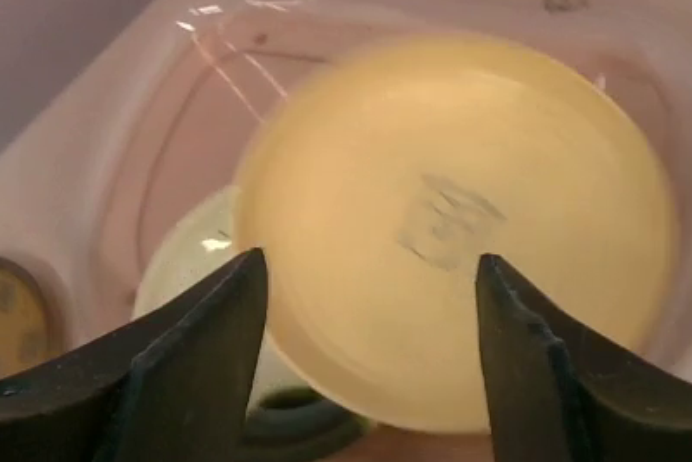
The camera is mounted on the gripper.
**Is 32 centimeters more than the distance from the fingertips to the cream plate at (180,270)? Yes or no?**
Yes

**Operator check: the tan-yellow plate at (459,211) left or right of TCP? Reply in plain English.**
Right, that's it.

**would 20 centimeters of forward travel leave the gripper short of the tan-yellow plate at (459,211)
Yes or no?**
No

